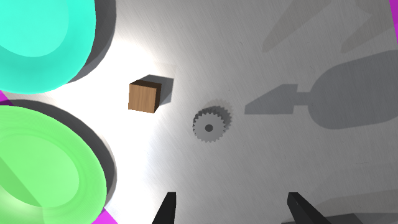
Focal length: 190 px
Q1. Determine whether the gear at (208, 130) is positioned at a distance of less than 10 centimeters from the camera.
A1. no

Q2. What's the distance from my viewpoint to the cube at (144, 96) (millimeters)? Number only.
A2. 204

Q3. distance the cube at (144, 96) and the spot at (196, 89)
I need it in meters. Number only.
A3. 0.063

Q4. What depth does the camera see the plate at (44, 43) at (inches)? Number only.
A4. 8.3

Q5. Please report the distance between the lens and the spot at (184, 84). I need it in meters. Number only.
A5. 0.228

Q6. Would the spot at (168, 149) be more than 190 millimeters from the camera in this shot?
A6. yes

